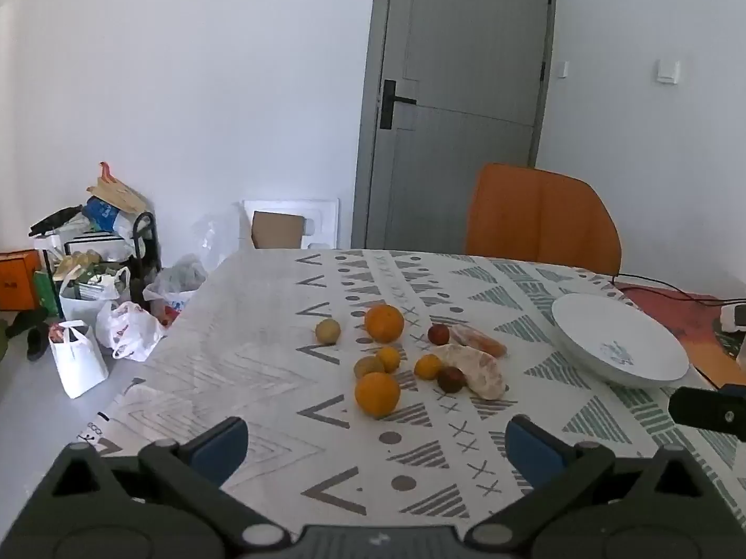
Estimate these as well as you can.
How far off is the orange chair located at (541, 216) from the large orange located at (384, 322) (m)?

Around 0.731 meters

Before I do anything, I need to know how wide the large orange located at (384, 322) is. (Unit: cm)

Around 4.5 centimeters

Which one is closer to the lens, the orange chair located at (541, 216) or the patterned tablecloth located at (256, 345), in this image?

The patterned tablecloth

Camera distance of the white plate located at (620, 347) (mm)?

Around 455 millimeters

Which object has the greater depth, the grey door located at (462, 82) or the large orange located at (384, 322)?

The grey door

